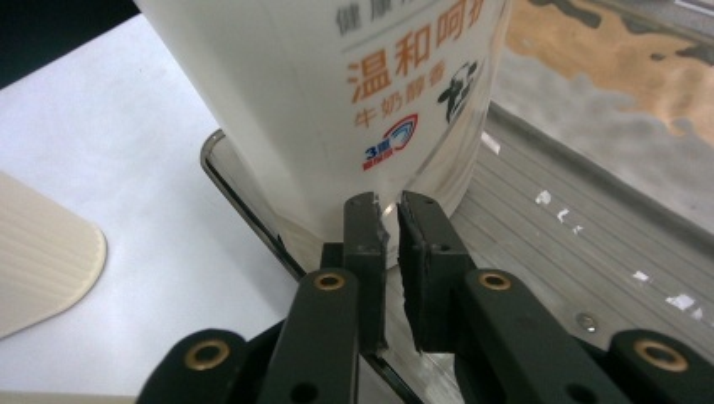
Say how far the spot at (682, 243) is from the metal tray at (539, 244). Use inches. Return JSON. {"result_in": 2.4}
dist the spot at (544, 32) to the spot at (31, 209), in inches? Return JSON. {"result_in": 9.7}
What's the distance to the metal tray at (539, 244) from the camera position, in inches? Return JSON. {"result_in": 6.7}
